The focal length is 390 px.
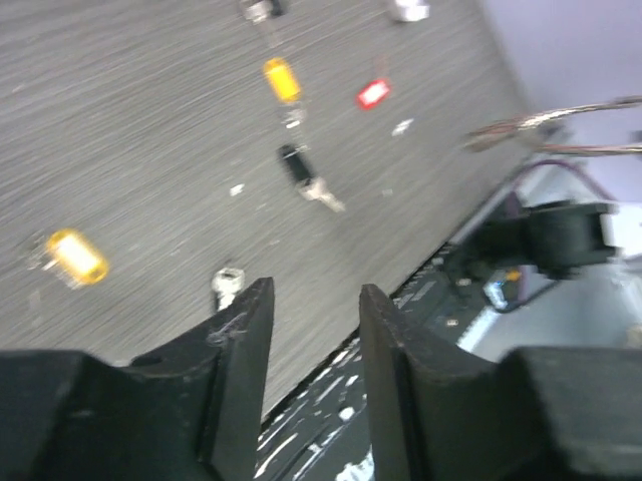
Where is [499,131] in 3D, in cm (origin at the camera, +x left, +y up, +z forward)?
(-26.9, 16.7, 59.1)

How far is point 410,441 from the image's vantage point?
0.216 feet

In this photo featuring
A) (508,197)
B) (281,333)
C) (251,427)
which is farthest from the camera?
(508,197)

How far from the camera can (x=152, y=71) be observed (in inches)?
13.80

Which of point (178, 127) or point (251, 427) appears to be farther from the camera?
point (178, 127)

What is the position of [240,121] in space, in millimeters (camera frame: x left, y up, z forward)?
(80, 119, 387)

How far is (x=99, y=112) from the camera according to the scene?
0.326 meters

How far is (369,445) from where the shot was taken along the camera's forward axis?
420mm

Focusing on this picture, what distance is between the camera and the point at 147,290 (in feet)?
1.084

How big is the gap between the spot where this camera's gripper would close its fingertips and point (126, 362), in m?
0.242

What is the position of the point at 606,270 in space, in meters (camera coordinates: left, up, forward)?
(-0.517, -0.051, 0.704)

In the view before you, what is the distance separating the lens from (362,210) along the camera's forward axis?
0.449 metres

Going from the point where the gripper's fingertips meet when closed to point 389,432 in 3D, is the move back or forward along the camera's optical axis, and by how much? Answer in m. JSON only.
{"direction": "back", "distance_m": 0.069}

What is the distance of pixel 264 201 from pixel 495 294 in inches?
13.90

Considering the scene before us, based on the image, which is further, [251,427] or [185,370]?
[251,427]

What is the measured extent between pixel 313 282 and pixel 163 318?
0.149 meters

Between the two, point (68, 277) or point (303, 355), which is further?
point (303, 355)

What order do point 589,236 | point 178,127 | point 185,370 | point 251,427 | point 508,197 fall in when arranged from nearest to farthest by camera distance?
point 185,370 < point 251,427 < point 178,127 < point 589,236 < point 508,197

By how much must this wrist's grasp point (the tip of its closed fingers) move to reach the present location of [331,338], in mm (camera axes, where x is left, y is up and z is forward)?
(-13, -84, 263)

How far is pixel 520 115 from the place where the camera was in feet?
2.048

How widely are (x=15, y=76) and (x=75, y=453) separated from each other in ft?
1.219

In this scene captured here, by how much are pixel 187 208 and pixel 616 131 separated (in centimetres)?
68.2

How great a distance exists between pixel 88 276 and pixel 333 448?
284mm

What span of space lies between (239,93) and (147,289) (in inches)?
8.15

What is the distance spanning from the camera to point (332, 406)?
1.325 feet

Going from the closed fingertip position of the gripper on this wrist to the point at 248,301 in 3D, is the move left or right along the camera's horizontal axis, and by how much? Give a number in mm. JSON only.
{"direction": "left", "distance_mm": 19}

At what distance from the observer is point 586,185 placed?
701 mm
